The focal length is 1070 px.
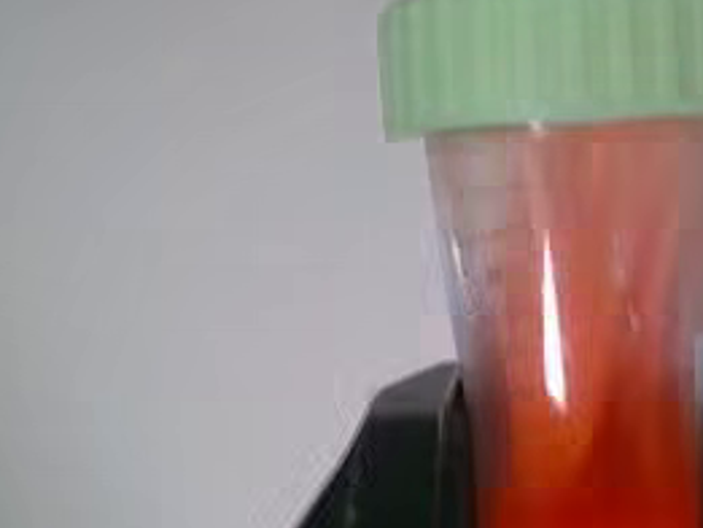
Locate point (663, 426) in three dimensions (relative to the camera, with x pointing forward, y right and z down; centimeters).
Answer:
(8.5, 2.6, 1.4)

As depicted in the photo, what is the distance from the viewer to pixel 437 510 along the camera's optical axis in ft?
0.242

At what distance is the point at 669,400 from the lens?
0.279ft

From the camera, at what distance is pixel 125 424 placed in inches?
6.28

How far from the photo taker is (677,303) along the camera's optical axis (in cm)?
8.5

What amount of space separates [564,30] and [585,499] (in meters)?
0.037

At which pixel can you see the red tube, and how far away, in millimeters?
[585,523], 85 millimeters

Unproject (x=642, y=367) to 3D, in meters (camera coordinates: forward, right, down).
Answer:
(0.084, 0.024, 0.008)

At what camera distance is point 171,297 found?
159mm

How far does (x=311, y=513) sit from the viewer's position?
0.076 meters

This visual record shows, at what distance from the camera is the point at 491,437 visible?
0.294 feet

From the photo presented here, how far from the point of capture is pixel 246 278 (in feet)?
0.510
